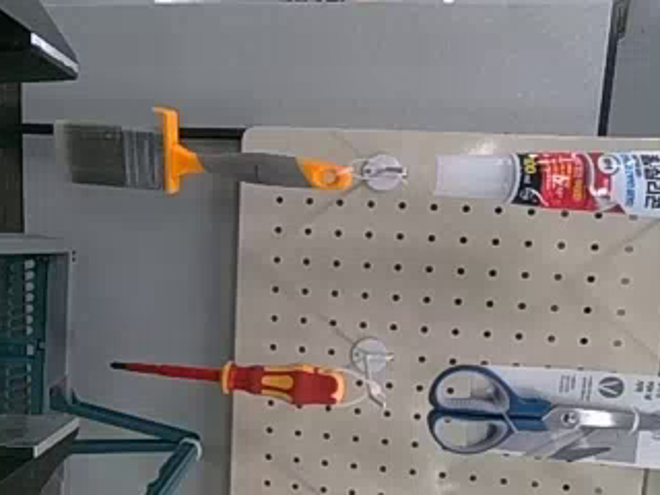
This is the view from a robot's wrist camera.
- distance camera to point (x=273, y=168): 32.9 centimetres
- point (x=265, y=58) distance from lens: 45.8 centimetres
- point (x=508, y=283) range from camera: 42.5 centimetres
- point (x=372, y=320) distance to camera: 43.2 centimetres
- point (x=48, y=295) depth value: 33.2 centimetres
- point (x=483, y=293) depth (from camera): 42.6 centimetres
- depth at point (x=590, y=186): 32.1 centimetres
- estimated 3D distance, point (x=590, y=186) to point (x=273, y=168): 22.2 centimetres
